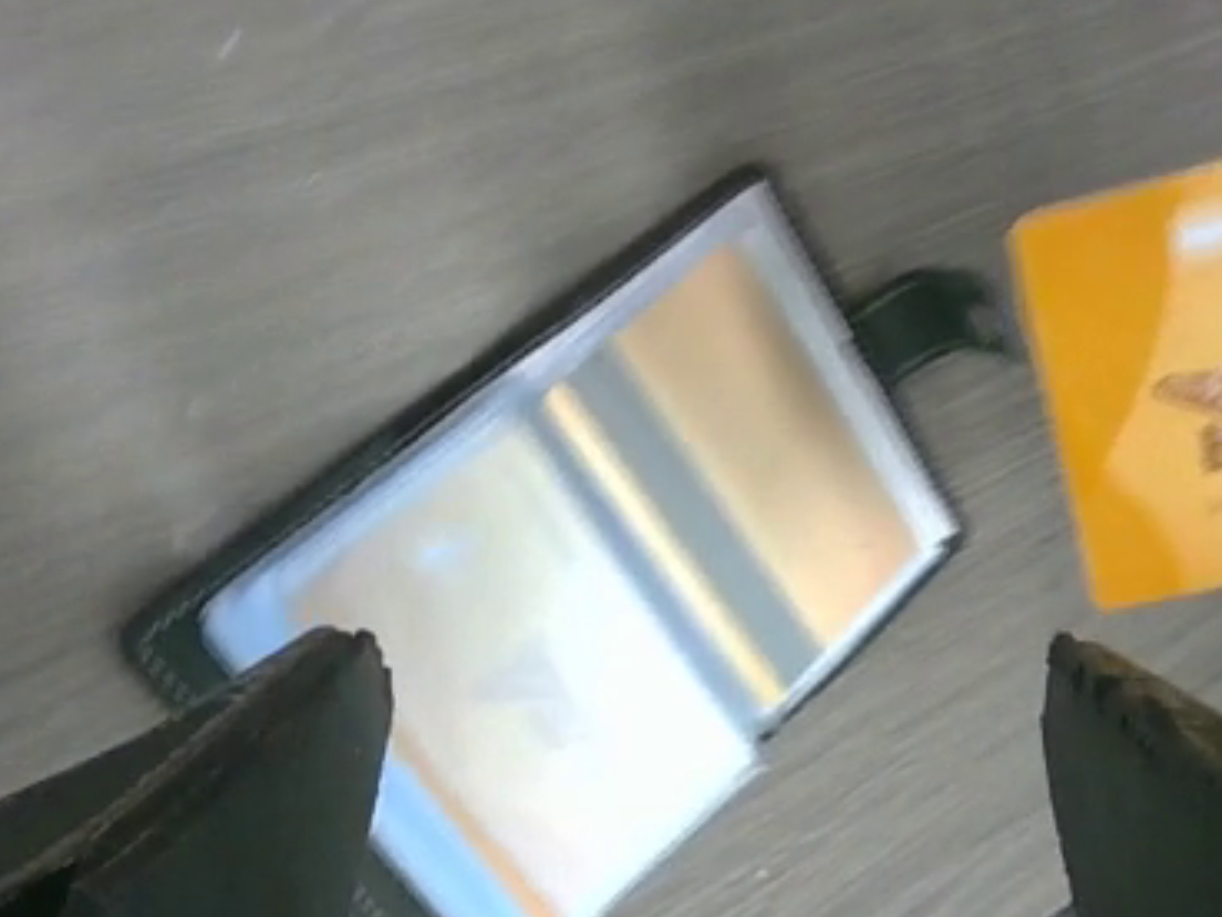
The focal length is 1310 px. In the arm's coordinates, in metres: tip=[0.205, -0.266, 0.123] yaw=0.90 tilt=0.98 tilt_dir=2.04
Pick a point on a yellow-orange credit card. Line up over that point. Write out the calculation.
Yellow-orange credit card: at (1207, 304)
Where the gripper would land: (417, 591)
Gap right in the picture ≈ 0.081 m
Gap up in the picture ≈ 0.046 m
Picture right, in the arm's axes = (cos(yaw), sin(yaw)) = (cos(0.90), sin(0.90)) = (0.622, 0.783)
Picture up, in the arm's axes = (-sin(yaw), cos(yaw)) = (-0.783, 0.622)
Move = gap right * picture right + gap up * picture up = 0.081 * (0.622, 0.783) + 0.046 * (-0.783, 0.622) = (0.014, 0.092) m
New position = tip + move = (0.205, -0.266) + (0.014, 0.092) = (0.219, -0.174) m
Length of the move = sqrt(0.014^2 + 0.092^2) = 0.093 m
Lined up before the move (within 0.02 m)? 0.093 >= 0.02, so no
